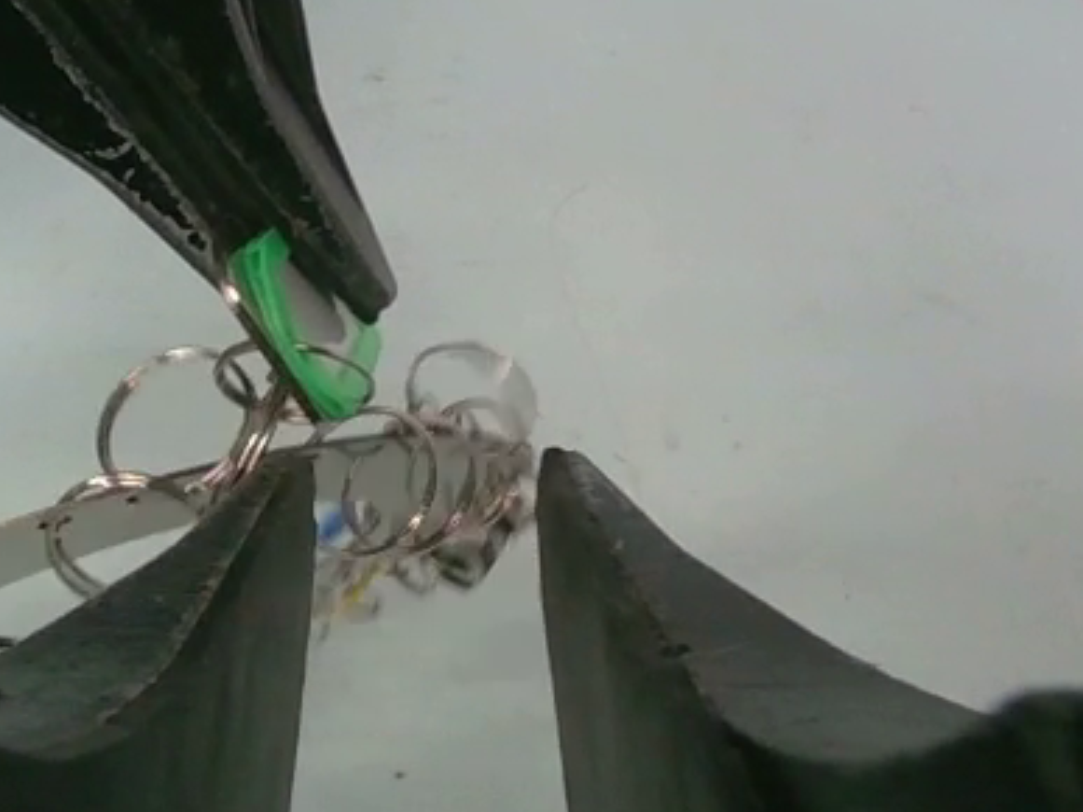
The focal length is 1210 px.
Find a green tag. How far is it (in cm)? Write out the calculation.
Pixel: (289, 329)
Edge pixels: (252, 238), (365, 405)
Apparent size = sqrt((365 - 252)^2 + (405 - 238)^2) = 202 px
Actual size ≈ 2.3 cm
Depth = focal length * actual size / apparent size = 1210 * 2.3 / 202 = 13.8 cm
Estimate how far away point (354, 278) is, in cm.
14.4
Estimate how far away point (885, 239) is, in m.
0.56
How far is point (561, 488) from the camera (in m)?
0.12
